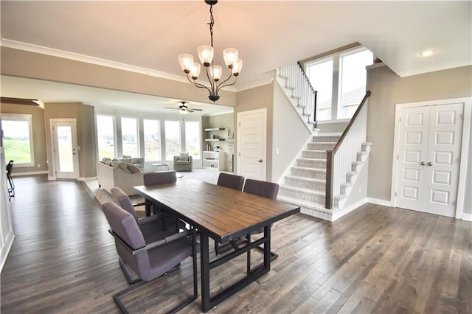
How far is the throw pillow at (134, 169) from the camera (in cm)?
514.1
